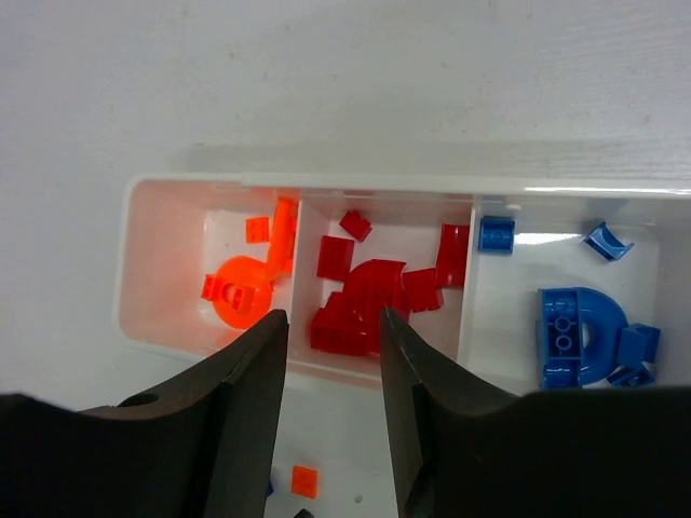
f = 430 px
What distance separates the white tray at 367,187 from the surface at 449,198? Give it in cm. Digits only. 3.5
Which is farther away in this picture, the white tray at 367,187 or the surface at 342,447? surface at 342,447
What's the z-distance of the surface at 449,198 from the camera? Give it in cm. Digits only. 18.0
What's the distance from my viewpoint to the surface at 554,138? Give it in cm. Digits only. 21.4
How far from the camera would you say the surface at 320,83 is? Give it in cm. Digits only. 26.5
